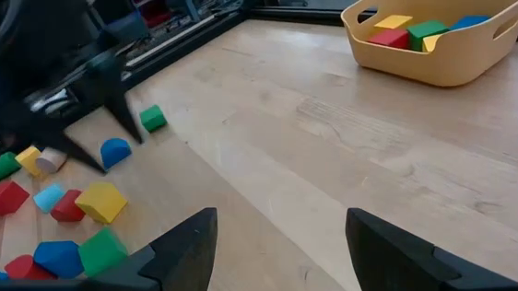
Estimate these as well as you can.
**Question:** Relative to the gripper's current aim, how far over and up or down is the yellow bin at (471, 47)? Tell me briefly.
**Answer:** 16.6 centimetres to the right and 6.2 centimetres up, roughly.

**Question:** What lateral offset separates the red block at (5, 199) from the gripper's fingertips? Tell me briefly.
**Answer:** Approximately 32.4 centimetres to the left.

**Question:** The distance from the gripper fingertips to the small green cube at (152, 115) is what? Answer in a sentence.
**Answer:** That's about 34.6 centimetres.

**Question:** Along the approach direction, how far must the gripper still advance to reach the red block at (5, 199)? Tell me briefly.
**Answer:** Still 24.0 centimetres.

**Question:** Along the approach axis only, how far from the fingertips to the yellow bin? Tell me briefly.
**Answer:** 16.5 centimetres along the approach axis.

